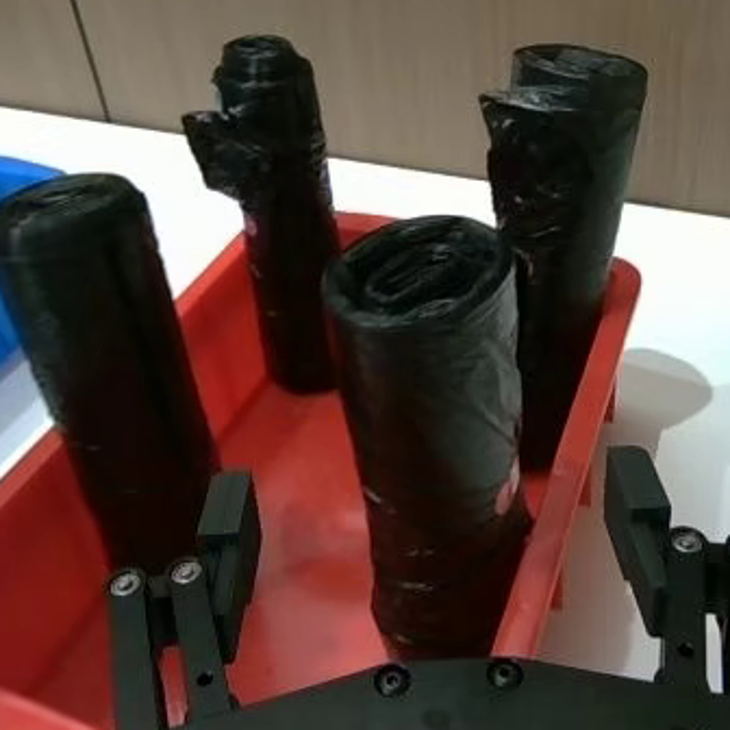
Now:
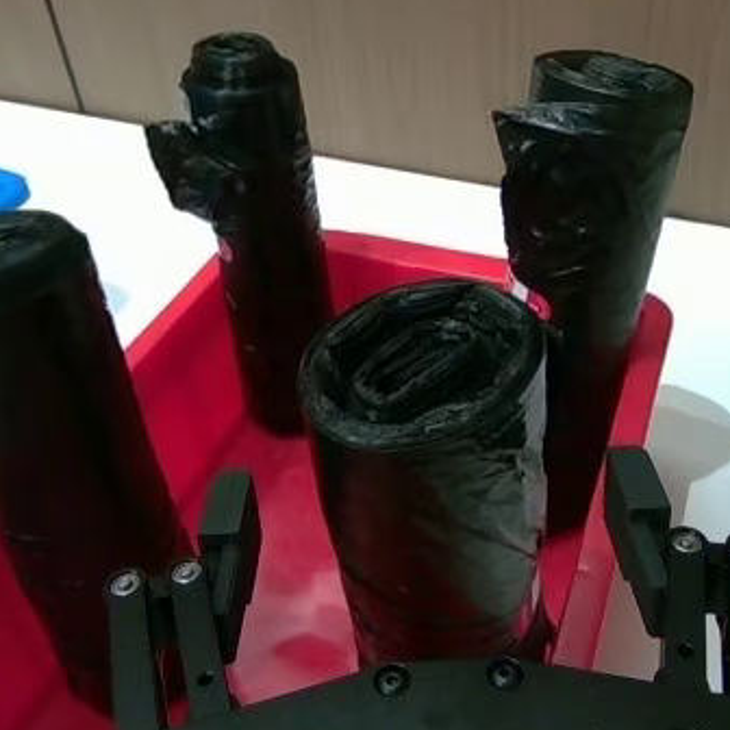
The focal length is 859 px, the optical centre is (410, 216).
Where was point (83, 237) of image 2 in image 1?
[142, 195]
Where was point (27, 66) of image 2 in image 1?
[57, 76]
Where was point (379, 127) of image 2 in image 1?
[383, 128]
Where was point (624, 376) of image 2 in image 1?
[597, 327]
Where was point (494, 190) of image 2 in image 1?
[490, 184]
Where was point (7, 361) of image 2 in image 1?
[83, 292]
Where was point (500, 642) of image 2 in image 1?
[484, 516]
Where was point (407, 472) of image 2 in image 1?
[406, 350]
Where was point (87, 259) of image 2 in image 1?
[145, 212]
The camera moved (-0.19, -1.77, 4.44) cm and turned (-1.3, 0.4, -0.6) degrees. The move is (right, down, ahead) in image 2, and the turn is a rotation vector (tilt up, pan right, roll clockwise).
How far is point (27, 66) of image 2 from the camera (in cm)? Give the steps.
In image 1: (57, 76)
Lens distortion: small
Corrected for the turn = (57, 76) rotated by (1.3, -0.4, 0.6) degrees = (50, 52)
Shift in x = 50 − 27 = 23 px
Pixels from centre = 50 − 410 = -360 px
Depth = (focal length × move right − pixels from centre × move ahead) ÷ shift = (859 × (-0.19) − (-360) × 4.44) ÷ 23 = (-163.21 − (-1598.4)) ÷ 23 = 1435.19 ÷ 23 = 62.4 cm
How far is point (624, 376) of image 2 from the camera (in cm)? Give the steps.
In image 1: (597, 327)
Lens distortion: small
Corrected for the turn = (597, 327) rotated by (1.3, -0.4, 0.6) degrees = (589, 309)
Shift in y = 309 − 376 = -67 px
Pixels from centre = 309 − 216 = 93 px
Depth = (focal length × move down − pixels from centre × move ahead) ÷ shift = (859 × (-1.77) − 93 × 4.44) ÷ (-67) = (-1520.43 − 412.92) ÷ (-67) = -1933.35 ÷ (-67) = 28.9 cm
